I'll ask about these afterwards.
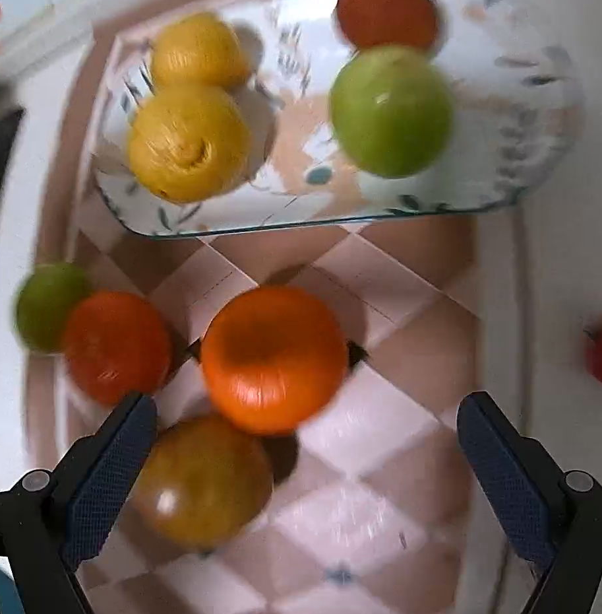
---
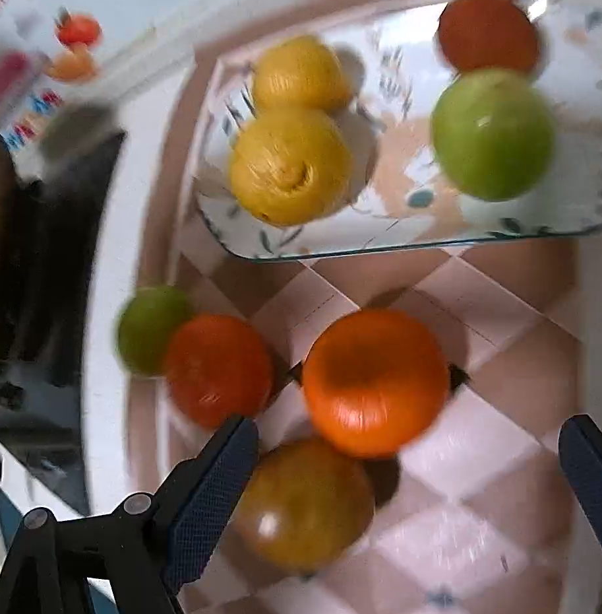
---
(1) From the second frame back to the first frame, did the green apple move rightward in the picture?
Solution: no
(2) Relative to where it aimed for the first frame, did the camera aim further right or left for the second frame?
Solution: left
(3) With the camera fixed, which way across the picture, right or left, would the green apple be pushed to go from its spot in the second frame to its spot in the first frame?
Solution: left
